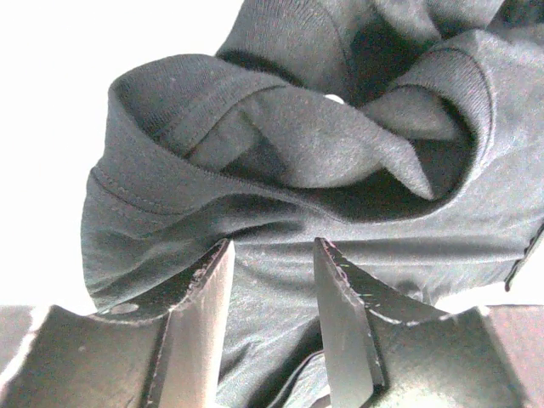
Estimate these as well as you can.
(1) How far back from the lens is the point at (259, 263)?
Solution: 17.7 centimeters
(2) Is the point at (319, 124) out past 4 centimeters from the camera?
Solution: Yes
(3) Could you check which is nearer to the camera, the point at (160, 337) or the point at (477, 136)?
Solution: The point at (160, 337)
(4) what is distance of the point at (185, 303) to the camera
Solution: 8.1 centimeters
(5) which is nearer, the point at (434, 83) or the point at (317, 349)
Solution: The point at (434, 83)
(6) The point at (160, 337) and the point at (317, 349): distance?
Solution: 22.2 centimeters
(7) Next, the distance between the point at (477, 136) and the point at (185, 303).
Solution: 10.5 centimeters
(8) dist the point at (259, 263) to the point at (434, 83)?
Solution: 11.6 centimeters
